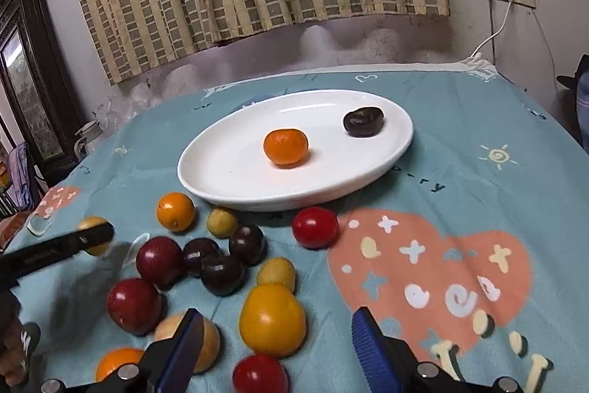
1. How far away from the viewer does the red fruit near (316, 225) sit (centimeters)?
About 20.4 cm.
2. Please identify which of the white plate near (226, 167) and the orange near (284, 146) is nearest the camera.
The orange is closer to the camera.
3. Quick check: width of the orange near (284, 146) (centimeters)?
Probably around 4.4 cm.
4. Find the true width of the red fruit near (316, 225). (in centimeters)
Around 3.3 cm across.
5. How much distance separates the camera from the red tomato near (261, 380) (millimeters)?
Around 132 mm.
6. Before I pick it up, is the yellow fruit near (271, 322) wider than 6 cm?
No
